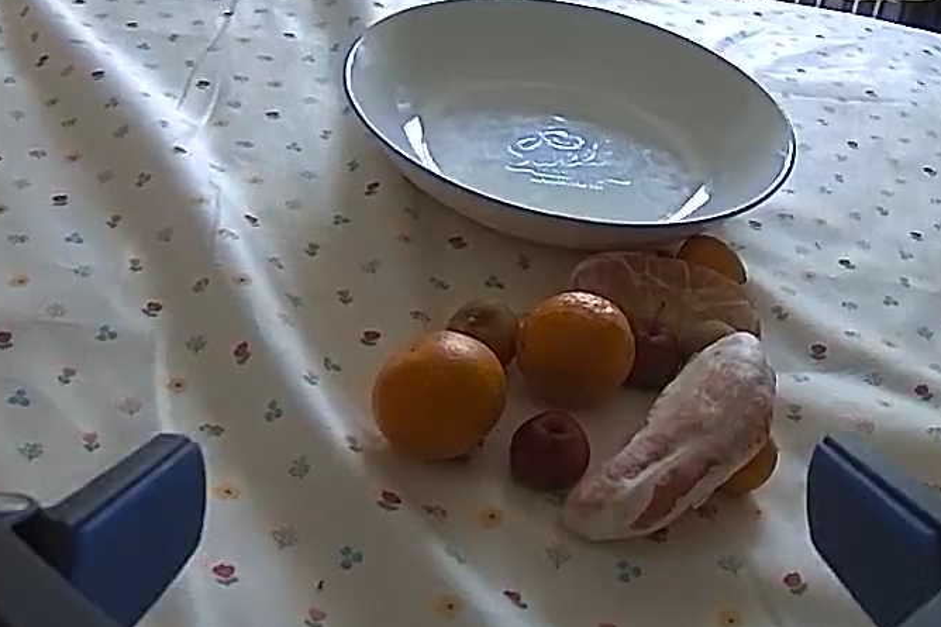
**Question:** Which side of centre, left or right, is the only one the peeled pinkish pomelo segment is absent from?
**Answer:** Left.

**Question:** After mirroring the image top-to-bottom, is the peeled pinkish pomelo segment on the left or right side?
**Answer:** Right.

